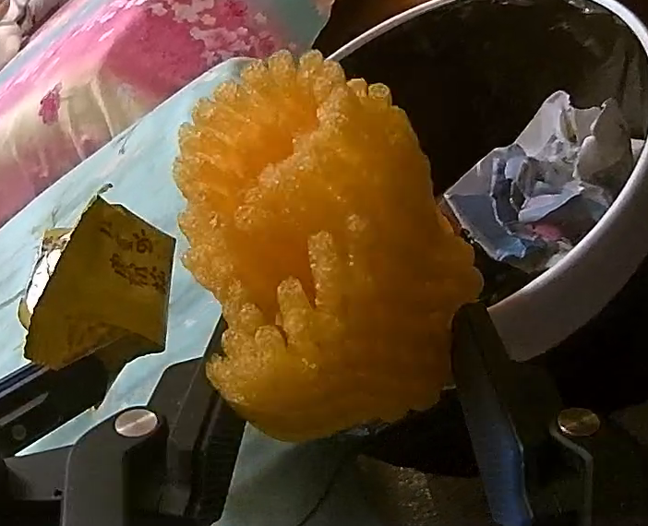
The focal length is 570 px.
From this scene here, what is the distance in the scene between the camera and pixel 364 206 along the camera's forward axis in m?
0.094

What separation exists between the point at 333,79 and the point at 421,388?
6.1cm

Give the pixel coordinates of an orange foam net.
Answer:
(321, 246)

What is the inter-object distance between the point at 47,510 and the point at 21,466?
1.0 cm

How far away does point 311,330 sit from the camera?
0.294 feet

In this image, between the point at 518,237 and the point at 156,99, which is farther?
the point at 156,99

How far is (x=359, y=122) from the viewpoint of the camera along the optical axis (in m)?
0.096

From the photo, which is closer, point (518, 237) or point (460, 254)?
point (460, 254)

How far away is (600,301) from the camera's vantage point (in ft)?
0.477

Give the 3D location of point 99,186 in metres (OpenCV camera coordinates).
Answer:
(-0.176, -0.055, 0.421)

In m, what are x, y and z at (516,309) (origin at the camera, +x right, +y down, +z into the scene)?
(0.048, 0.013, 0.139)

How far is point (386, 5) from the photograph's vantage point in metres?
1.361

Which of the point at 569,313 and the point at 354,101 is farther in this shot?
the point at 569,313

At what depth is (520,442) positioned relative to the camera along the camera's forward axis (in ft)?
0.243

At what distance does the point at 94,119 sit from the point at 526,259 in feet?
2.417

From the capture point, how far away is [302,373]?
0.296 feet

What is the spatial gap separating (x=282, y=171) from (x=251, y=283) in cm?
2.0

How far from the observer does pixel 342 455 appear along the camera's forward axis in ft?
0.587
